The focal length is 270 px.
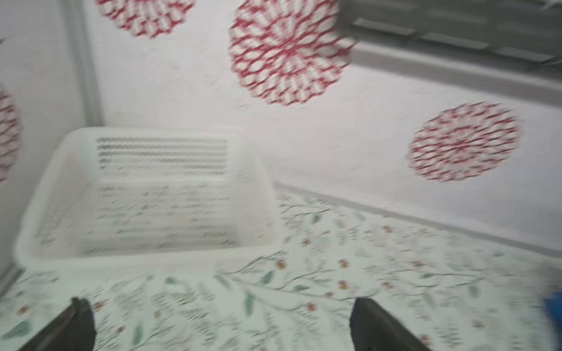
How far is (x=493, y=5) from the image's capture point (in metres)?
0.403

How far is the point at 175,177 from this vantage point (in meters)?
0.550

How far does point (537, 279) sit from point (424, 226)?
0.201 m

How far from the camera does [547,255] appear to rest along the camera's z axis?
28.28 inches

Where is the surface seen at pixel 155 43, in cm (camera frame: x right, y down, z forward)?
(-23.3, -23.0, 46.3)

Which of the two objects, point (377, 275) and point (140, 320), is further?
point (377, 275)

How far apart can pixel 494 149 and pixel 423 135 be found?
0.128 m

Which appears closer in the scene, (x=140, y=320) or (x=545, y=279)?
(x=140, y=320)

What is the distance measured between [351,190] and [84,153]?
1.859 ft

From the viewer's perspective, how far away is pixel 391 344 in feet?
0.274

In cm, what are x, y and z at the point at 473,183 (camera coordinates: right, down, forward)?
(38.5, 1.2, 65.4)

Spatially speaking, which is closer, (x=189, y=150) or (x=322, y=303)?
(x=322, y=303)

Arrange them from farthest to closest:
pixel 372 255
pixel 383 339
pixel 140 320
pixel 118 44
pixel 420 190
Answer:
1. pixel 420 190
2. pixel 372 255
3. pixel 118 44
4. pixel 140 320
5. pixel 383 339

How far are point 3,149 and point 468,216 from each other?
0.917 metres

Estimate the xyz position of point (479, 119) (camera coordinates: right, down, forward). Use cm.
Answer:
(34.6, -9.7, 56.5)

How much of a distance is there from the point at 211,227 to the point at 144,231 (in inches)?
4.71

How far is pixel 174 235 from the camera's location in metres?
0.468

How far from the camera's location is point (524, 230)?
72.6cm

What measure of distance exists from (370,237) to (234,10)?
475 millimetres

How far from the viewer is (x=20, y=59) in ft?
1.124

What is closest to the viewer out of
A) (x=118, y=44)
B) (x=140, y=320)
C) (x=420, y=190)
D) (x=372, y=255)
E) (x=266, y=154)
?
(x=140, y=320)

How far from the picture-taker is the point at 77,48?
442 mm

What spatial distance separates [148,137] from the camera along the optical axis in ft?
1.596
